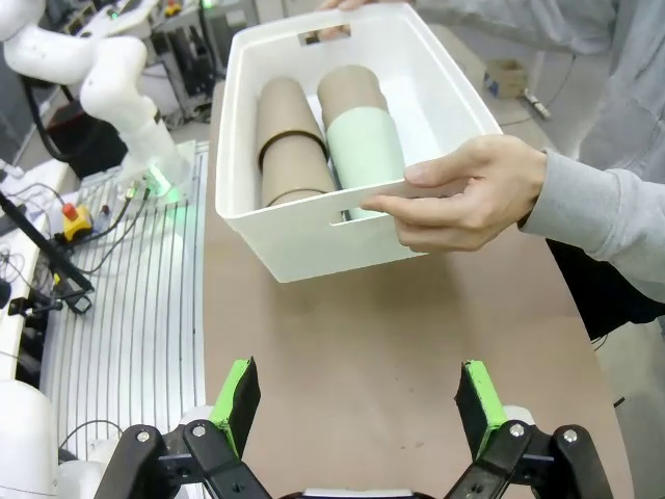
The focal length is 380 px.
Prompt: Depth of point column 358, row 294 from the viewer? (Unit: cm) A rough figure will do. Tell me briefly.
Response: The z-distance from the camera to point column 358, row 294 is 58 cm.

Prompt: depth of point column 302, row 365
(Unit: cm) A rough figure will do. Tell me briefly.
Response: The distance from the camera to point column 302, row 365 is 53 cm.

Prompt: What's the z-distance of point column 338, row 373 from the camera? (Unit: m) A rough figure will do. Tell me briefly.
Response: The z-distance from the camera to point column 338, row 373 is 0.52 m.

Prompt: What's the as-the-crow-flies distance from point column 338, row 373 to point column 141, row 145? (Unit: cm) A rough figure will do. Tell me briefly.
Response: The straight-line distance between point column 338, row 373 and point column 141, row 145 is 73 cm.

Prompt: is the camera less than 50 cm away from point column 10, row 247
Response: no

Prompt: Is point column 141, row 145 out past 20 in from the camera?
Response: yes

